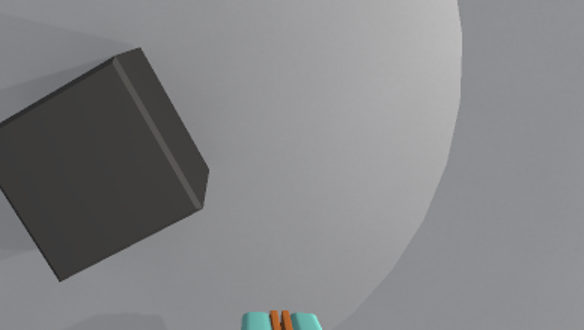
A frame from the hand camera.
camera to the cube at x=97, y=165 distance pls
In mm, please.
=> 102 mm
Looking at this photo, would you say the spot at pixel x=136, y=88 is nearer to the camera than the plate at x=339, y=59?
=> yes
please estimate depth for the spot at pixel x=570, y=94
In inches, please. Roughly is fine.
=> 5 in
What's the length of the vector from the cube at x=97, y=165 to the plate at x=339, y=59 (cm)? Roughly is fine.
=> 6 cm
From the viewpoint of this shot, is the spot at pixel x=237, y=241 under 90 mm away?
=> no
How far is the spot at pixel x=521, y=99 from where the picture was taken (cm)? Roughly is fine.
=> 13 cm
